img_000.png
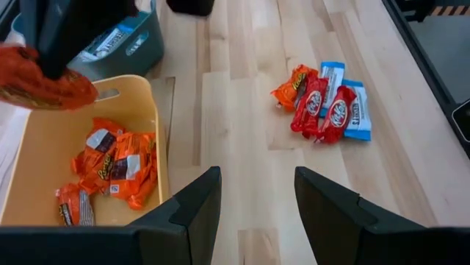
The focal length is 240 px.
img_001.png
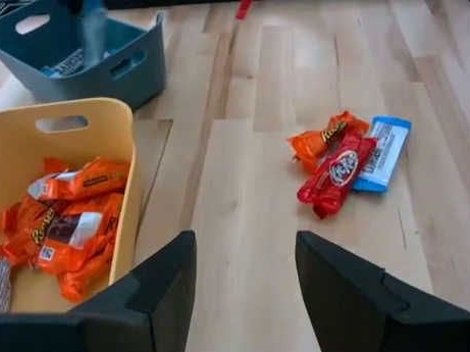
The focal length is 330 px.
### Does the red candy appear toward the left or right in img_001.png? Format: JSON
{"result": "right"}

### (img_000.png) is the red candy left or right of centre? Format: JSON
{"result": "right"}

